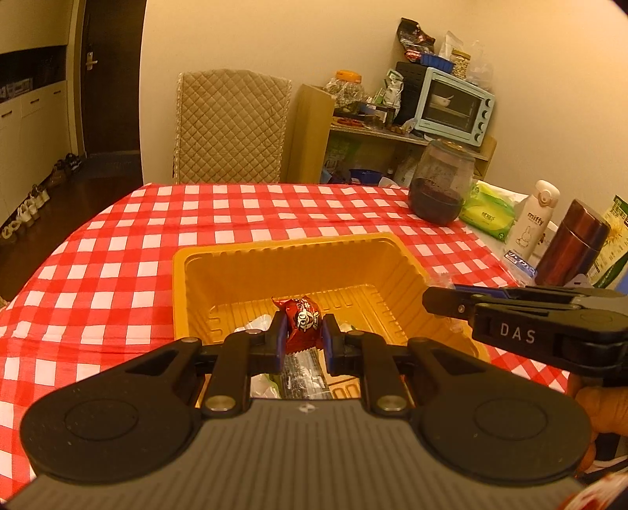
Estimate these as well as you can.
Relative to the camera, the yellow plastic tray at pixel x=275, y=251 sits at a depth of 31.9 cm.
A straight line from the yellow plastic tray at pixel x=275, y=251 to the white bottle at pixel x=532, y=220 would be 53.1 cm long.
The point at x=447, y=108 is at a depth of 112.4 cm.
